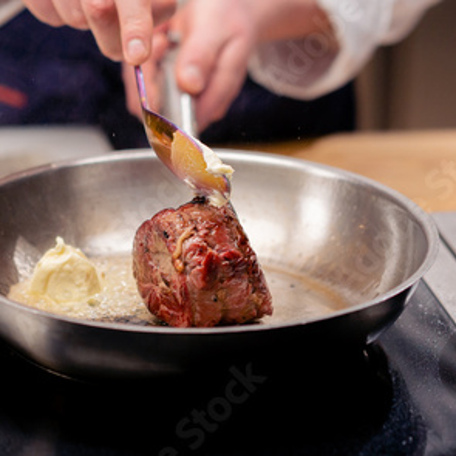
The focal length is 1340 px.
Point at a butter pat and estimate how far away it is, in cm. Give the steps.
Position in the image: (65, 275)
Endpoints: (36, 269), (101, 285)
Apparent span = sqrt((101 - 36)**2 + (285 - 269)**2) = 67 px
Physical span ~ 3.8 cm
Depth = focal length * physical span / apparent span = 1340 * 3.8 / 67 = 76.0 cm
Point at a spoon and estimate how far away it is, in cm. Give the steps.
Position in the image: (184, 153)
Endpoints: (135, 67), (228, 201)
Apparent span = sqrt((228 - 135)**2 + (201 - 67)**2) = 163 px
Physical span ~ 8.9 cm
Depth = focal length * physical span / apparent span = 1340 * 8.9 / 163 = 73.2 cm
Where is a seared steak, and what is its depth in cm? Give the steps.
Position in the image: (198, 268)
Endpoints: (141, 226), (269, 314)
Apparent span = sqrt((269 - 141)**2 + (314 - 226)**2) = 155 px
Physical span ~ 8.2 cm
Depth = focal length * physical span / apparent span = 1340 * 8.2 / 155 = 70.9 cm
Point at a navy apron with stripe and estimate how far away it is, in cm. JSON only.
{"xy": [95, 88], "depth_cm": 113.7}
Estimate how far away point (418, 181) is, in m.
1.00
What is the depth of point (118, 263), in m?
0.81
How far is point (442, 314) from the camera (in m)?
0.74
